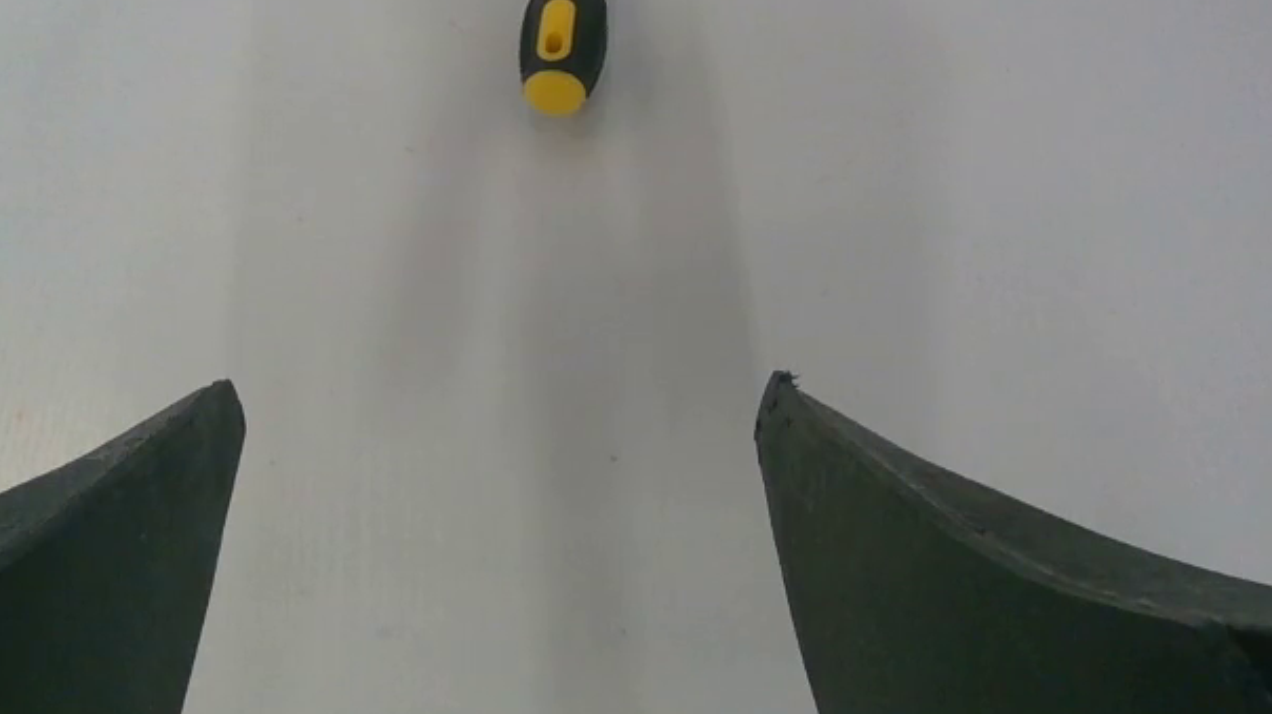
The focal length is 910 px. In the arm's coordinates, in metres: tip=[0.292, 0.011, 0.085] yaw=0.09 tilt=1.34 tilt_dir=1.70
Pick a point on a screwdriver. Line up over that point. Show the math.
Screwdriver: at (565, 9)
Where the gripper would land: (558, 512)
Offset right in the picture ≈ 0.009 m
Offset up in the picture ≈ 0.134 m
Picture right, in the arm's axes = (cos(yaw), sin(yaw)) = (cos(0.09), sin(0.09)) = (0.996, 0.090)
Picture up, in the arm's axes = (-sin(yaw), cos(yaw)) = (-0.090, 0.996)
Move = offset right * picture right + offset up * picture up = 0.009 * (0.996, 0.090) + 0.134 * (-0.090, 0.996) = (-0.003, 0.134) m
Goal = tip + move = (0.292, 0.011) + (-0.003, 0.134) = (0.289, 0.145) m
Distance to move = sqrt((-0.003)^2 + 0.134^2) = 0.134 m
Lined up already (within 0.02 m)? 0.134 >= 0.02, so no
